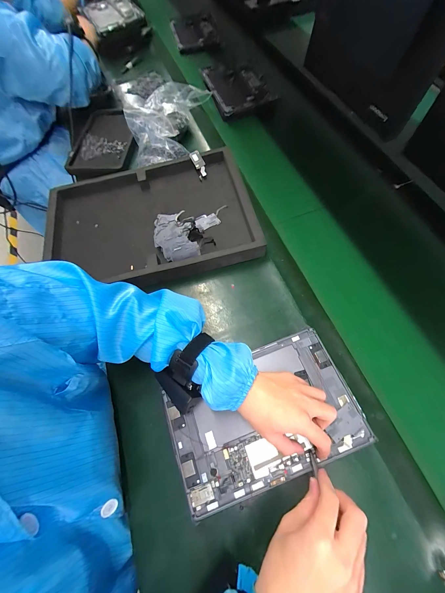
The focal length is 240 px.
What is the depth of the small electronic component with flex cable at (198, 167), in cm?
54.7
